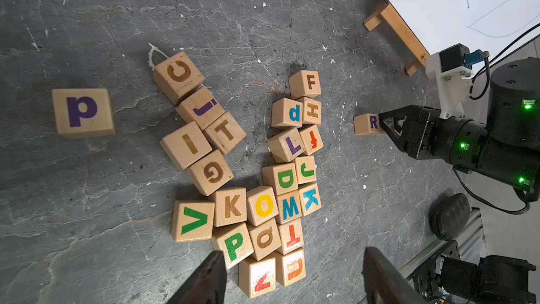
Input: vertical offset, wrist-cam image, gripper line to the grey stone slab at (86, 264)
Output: Down: 70 mm
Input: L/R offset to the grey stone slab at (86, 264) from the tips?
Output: Left: 160 mm
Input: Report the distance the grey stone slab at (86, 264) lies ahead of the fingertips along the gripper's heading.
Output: 48 mm
